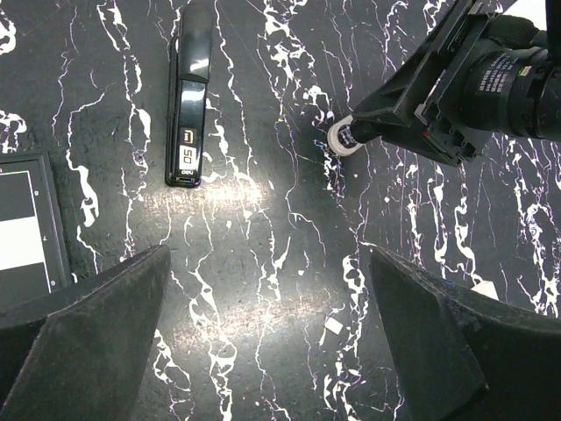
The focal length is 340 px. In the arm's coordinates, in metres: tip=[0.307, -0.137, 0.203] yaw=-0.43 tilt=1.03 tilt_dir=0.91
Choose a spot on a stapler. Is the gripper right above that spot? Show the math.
Stapler: at (191, 41)
Going straight down, the gripper lands at: (199, 254)
Gap right in the picture: about -0.024 m
Gap up in the picture: about 0.169 m
Picture right, in the arm's axes = (cos(yaw), sin(yaw)) = (cos(-0.43), sin(-0.43)) = (0.909, -0.417)
Picture up, in the arm's axes = (-sin(yaw), cos(yaw)) = (0.417, 0.909)
Move = gap right * picture right + gap up * picture up = -0.024 * (0.909, -0.417) + 0.169 * (0.417, 0.909) = (0.049, 0.164) m
Goal = tip + move = (0.307, -0.137) + (0.049, 0.164) = (0.356, 0.027) m
Distance to move = sqrt(0.049^2 + 0.164^2) = 0.171 m
Lined up (within 0.02 m)? 0.171 >= 0.02, so no
